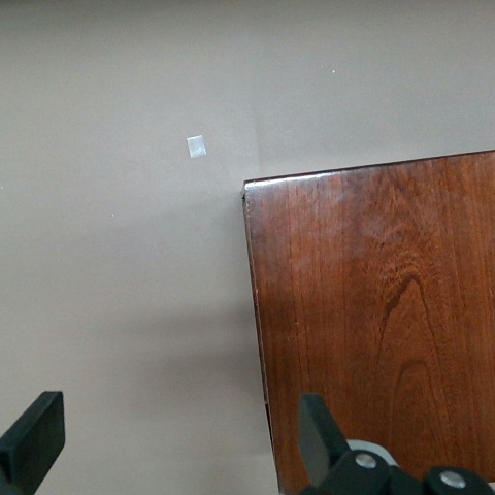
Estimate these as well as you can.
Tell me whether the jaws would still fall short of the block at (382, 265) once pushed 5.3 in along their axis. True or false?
True
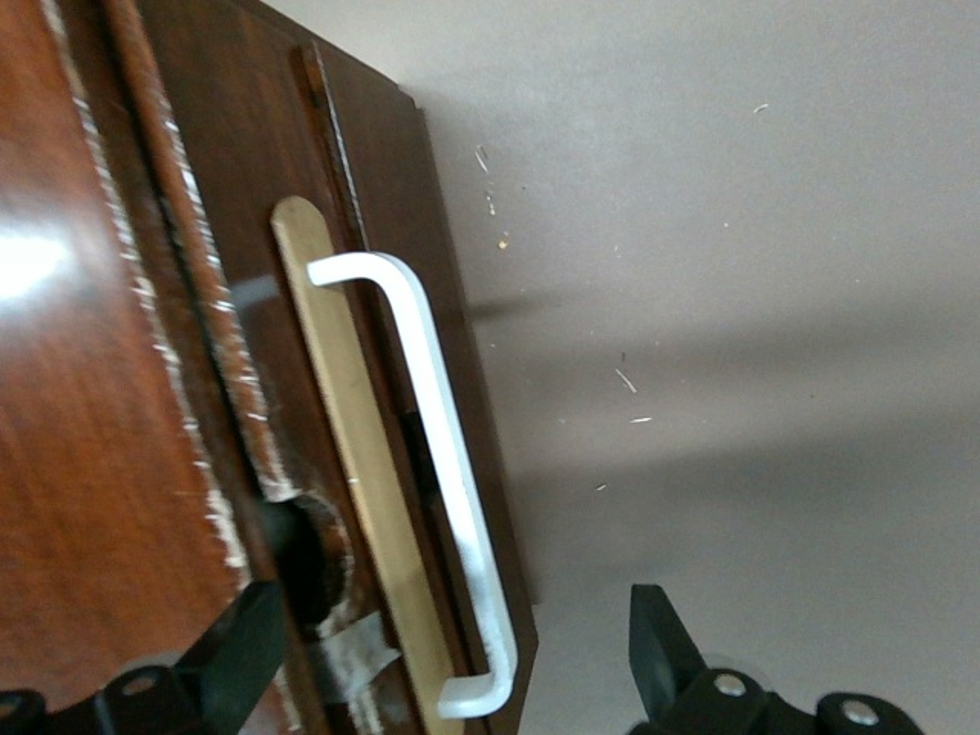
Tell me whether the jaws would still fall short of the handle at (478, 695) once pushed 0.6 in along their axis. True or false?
True
